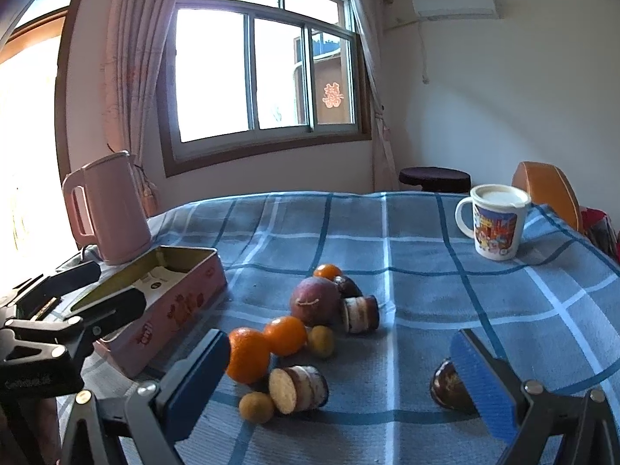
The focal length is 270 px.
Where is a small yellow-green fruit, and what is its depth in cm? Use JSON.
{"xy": [321, 341], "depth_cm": 21.7}
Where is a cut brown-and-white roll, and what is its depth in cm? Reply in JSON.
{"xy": [360, 313], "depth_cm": 23.6}
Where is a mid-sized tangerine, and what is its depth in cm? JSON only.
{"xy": [285, 335], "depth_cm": 21.7}
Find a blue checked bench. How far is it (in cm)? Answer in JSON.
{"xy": [434, 262], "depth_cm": 36.4}
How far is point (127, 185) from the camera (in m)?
0.416
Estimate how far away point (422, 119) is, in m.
2.269
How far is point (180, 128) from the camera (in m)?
1.071
